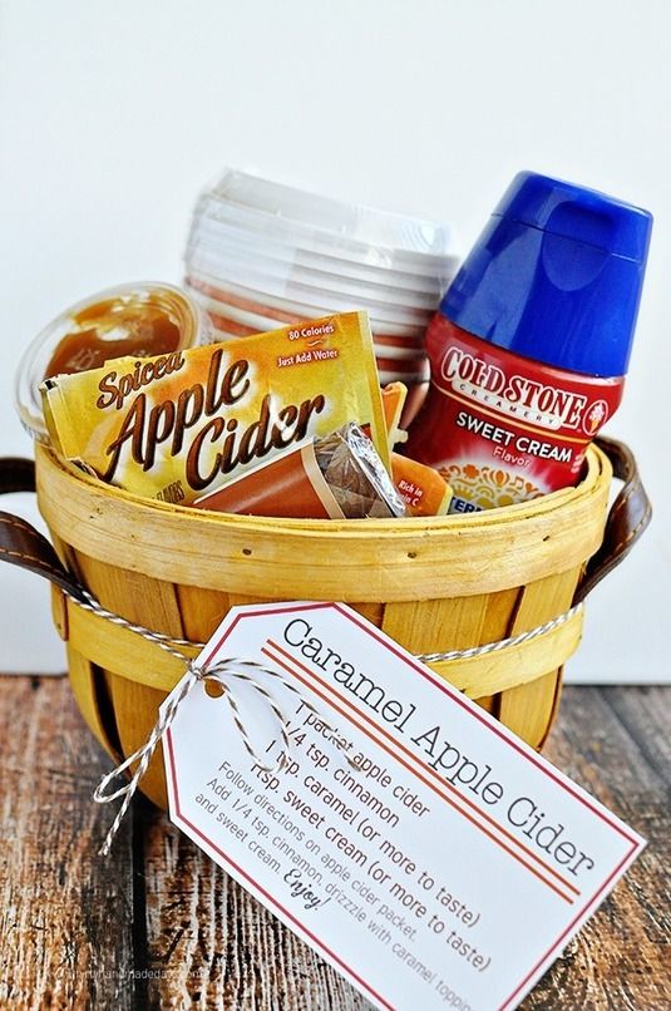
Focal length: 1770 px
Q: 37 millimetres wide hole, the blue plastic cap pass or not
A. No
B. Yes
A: A
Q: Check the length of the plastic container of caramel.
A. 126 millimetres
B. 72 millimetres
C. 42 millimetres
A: B
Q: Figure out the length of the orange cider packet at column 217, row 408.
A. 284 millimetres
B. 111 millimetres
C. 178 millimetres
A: B
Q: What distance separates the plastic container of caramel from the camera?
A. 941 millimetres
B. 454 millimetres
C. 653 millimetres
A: C
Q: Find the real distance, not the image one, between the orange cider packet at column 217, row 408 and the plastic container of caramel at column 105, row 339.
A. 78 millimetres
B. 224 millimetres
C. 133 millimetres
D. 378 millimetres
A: A
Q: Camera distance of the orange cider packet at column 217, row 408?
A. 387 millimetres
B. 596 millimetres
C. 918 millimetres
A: B
